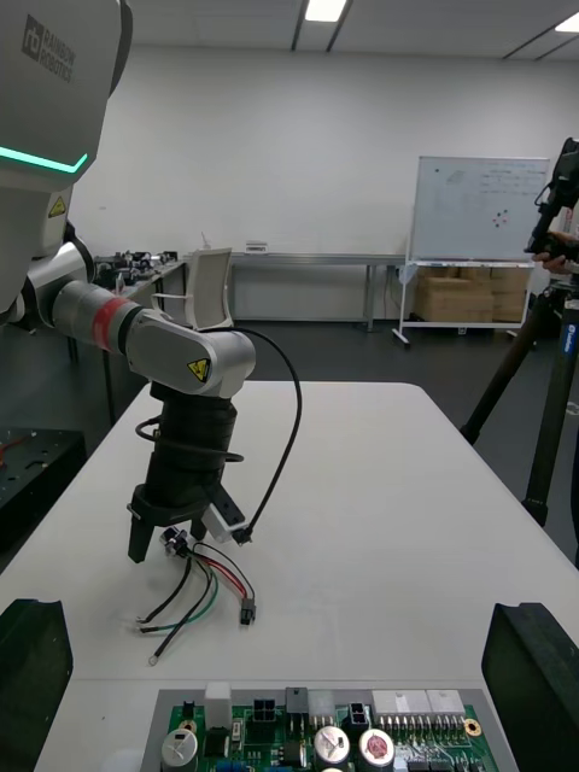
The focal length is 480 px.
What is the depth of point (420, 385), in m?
3.473
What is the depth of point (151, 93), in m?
4.556
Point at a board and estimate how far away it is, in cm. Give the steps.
Location: (452, 208)
Endpoints: (478, 260), (480, 159)
Apparent size = √((480 - 478)² + (260 - 159)²) = 101 px
Real size ≈ 90.2 cm
Distance = focal length · real size / apparent size = 480 · 90.2 / 101 = 428.7 cm
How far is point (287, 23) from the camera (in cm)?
406.2
